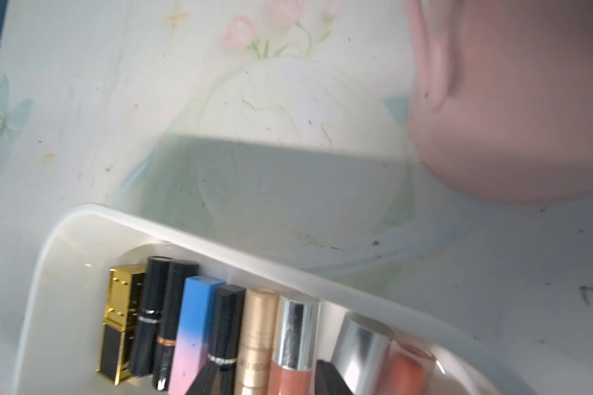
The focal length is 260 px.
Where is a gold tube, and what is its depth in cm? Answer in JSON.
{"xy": [257, 347], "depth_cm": 14.4}
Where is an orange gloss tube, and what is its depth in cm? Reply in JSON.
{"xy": [290, 370], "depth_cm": 13.5}
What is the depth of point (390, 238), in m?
0.138
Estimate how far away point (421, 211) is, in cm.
13.3
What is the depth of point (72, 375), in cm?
18.2
